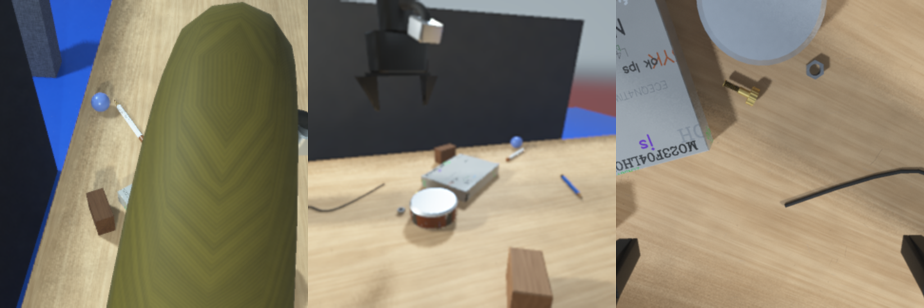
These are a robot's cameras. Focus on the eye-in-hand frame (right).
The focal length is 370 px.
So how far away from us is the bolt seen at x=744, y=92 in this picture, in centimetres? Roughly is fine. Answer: Roughly 28 cm.
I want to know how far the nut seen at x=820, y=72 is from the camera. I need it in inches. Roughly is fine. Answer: It's 11 in away.
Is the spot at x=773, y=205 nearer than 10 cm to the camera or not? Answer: No
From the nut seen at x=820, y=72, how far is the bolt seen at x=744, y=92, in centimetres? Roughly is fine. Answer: 6 cm
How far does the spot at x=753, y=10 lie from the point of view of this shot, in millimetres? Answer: The depth is 237 mm.
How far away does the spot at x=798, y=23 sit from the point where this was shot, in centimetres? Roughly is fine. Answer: Roughly 24 cm.
